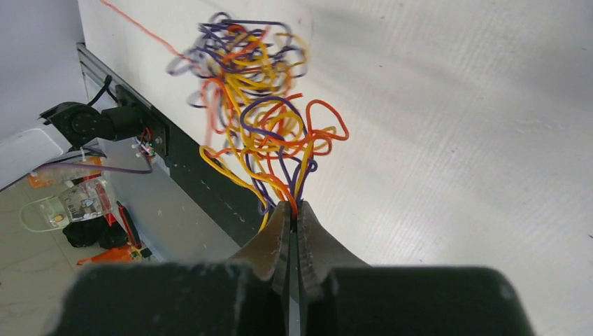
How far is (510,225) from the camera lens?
0.229 m

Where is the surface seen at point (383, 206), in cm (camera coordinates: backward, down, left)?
(-30.0, 3.9, -9.0)

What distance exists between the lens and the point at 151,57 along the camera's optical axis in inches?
19.77

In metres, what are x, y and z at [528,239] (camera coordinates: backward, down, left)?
(-0.224, 0.054, -0.178)

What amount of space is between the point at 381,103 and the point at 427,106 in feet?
0.131

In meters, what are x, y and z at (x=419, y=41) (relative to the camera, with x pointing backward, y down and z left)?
(-0.228, -0.097, -0.096)

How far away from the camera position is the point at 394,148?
10.67 inches

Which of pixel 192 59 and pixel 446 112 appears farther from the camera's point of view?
pixel 192 59

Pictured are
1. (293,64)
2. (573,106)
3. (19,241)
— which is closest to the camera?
(573,106)

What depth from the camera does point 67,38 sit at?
70.8 centimetres

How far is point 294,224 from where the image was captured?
0.380 ft

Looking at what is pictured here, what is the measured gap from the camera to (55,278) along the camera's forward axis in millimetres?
2529

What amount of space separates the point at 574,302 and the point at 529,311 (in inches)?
1.25

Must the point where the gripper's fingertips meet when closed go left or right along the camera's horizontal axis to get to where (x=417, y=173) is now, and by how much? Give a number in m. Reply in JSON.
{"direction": "right", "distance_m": 0.111}

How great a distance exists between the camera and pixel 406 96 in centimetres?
24.9

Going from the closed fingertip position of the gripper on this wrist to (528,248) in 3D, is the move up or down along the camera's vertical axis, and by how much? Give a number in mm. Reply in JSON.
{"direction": "down", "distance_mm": 44}

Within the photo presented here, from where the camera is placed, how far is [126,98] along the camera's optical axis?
61.8 cm

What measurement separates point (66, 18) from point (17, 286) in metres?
2.762

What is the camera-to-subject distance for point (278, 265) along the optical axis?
73 millimetres

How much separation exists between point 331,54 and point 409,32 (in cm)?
7.4

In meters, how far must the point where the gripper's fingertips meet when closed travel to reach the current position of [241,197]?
0.327

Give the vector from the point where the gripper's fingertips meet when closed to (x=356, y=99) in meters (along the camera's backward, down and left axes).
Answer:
(-0.130, -0.082, -0.059)

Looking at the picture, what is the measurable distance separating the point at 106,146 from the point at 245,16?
0.683 m

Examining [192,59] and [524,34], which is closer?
[524,34]

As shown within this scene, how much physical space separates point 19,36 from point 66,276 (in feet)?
8.677

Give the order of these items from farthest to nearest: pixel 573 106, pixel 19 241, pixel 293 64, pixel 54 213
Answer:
pixel 19 241 > pixel 54 213 > pixel 293 64 > pixel 573 106

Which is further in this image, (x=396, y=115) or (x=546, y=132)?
(x=396, y=115)
